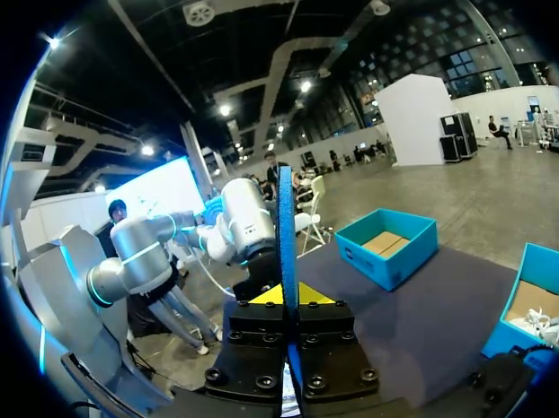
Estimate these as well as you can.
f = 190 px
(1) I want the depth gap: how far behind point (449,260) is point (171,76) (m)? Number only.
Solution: 2.98
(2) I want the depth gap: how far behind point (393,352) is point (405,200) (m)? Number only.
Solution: 2.60
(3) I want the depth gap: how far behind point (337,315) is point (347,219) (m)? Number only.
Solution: 3.19
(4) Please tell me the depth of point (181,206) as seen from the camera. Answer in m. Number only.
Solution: 1.77
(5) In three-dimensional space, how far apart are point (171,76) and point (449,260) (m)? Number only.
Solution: 5.92
